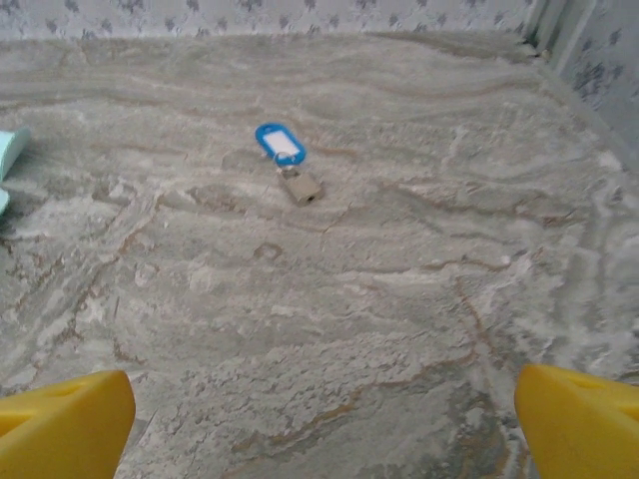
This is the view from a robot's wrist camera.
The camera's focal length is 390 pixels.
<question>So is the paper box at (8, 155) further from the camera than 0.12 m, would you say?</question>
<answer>yep</answer>
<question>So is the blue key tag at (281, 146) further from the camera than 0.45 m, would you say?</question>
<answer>nope</answer>
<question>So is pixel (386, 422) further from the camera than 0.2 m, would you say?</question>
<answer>nope</answer>
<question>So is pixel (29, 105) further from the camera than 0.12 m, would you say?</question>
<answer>yep</answer>
